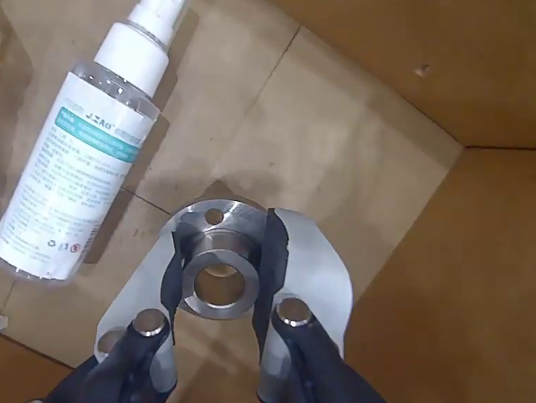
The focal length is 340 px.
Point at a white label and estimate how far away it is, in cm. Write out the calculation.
Pixel: (89, 140)
Opposite edges: (22, 269), (111, 97)
Span in pixels = sqrt((111 - 22)**2 + (269 - 97)**2) = 194 px
Actual span ~ 8.1 cm
Distance = focal length * actual span / span in pixels = 340 * 8.1 / 194 = 14.2 cm
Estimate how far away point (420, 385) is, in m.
0.124
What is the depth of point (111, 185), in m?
0.148
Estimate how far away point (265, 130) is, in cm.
16.4
